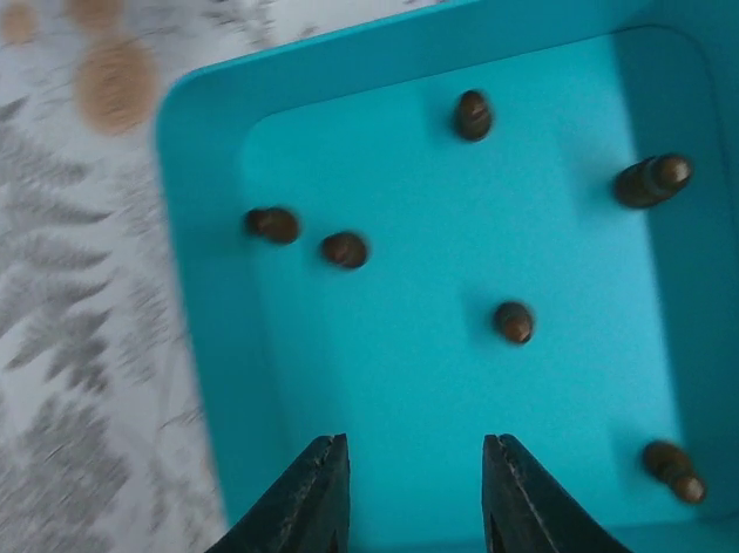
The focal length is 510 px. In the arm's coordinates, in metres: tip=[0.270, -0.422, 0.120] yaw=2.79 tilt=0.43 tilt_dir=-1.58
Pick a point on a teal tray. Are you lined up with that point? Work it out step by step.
Teal tray: at (690, 350)
Spot straight below the gripper: (456, 358)
Error right in the picture ≈ 0.087 m
Error up in the picture ≈ 0.004 m
Picture right, in the arm's axes = (cos(yaw), sin(yaw)) = (cos(2.79), sin(2.79)) = (-0.939, 0.344)
Picture up, in the arm's axes = (-sin(yaw), cos(yaw)) = (-0.344, -0.939)
Move = error right × picture right + error up × picture up = 0.087 × (-0.939, 0.344) + 0.004 × (-0.344, -0.939) = (-0.083, 0.026) m
Goal = tip + move = (0.270, -0.422) + (-0.083, 0.026) = (0.187, -0.396) m
Distance to move = √((-0.083)² + 0.026²) = 0.087 m
Lined up (within 0.02 m)? 0.087 ≥ 0.02, so no
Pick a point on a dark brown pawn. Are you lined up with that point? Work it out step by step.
Dark brown pawn: at (666, 459)
Spot straight below the gripper: (456, 358)
Error right in the picture ≈ 0.076 m
Error up in the picture ≈ -0.034 m
Picture right, in the arm's axes = (cos(yaw), sin(yaw)) = (cos(2.79), sin(2.79)) = (-0.939, 0.344)
Picture up, in the arm's axes = (-sin(yaw), cos(yaw)) = (-0.344, -0.939)
Move = error right × picture right + error up × picture up = 0.076 × (-0.939, 0.344) + (-0.034) × (-0.344, -0.939) = (-0.060, 0.058) m
Goal = tip + move = (0.270, -0.422) + (-0.060, 0.058) = (0.210, -0.364) m
Distance to move = √((-0.060)² + 0.058²) = 0.083 m
Lined up (within 0.02 m)? 0.083 ≥ 0.02, so no
